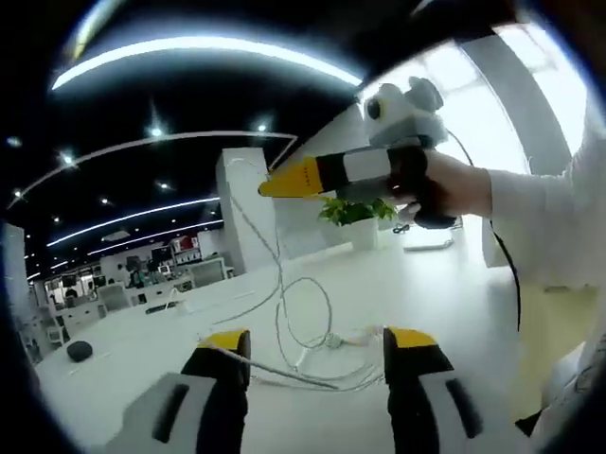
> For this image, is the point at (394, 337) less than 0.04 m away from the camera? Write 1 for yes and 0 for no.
0
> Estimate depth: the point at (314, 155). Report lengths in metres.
2.948 m.
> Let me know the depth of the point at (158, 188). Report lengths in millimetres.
3149 mm.
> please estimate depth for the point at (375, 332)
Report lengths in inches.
7.5 in.
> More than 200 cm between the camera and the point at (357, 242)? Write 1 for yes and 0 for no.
0
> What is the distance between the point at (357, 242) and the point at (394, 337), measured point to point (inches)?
30.3 in.
